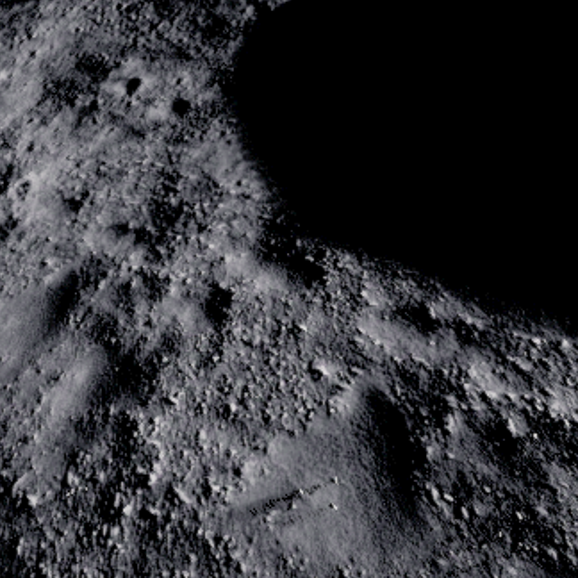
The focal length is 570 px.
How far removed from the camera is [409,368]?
5059mm

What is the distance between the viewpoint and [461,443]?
4468mm

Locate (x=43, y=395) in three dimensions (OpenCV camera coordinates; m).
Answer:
(-2.43, 1.05, 5.33)

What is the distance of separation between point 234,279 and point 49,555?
10.7 ft

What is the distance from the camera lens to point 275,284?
6.13 metres

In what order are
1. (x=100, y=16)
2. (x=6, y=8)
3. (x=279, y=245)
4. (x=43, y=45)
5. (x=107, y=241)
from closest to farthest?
1. (x=279, y=245)
2. (x=107, y=241)
3. (x=43, y=45)
4. (x=100, y=16)
5. (x=6, y=8)

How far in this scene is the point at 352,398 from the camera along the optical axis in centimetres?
488

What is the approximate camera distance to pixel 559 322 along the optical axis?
5.27m

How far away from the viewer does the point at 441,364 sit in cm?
505

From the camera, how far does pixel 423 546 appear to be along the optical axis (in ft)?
12.8

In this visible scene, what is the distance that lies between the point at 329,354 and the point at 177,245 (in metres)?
2.68

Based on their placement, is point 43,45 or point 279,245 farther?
point 43,45

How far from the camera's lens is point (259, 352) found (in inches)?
213

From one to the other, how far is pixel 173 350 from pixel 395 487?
8.00 ft

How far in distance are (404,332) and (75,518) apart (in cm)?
323

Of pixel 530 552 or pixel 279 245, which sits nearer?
pixel 530 552

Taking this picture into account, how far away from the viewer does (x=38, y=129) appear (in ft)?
34.5

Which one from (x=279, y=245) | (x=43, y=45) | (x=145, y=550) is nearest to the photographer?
(x=145, y=550)

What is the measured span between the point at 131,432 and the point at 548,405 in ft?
10.9

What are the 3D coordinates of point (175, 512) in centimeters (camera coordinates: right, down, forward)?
(-88, 171, 427)

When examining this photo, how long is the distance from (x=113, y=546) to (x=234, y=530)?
3.08ft

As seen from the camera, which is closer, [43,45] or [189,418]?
[189,418]

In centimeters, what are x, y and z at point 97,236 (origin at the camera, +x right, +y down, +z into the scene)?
(-262, -71, 744)
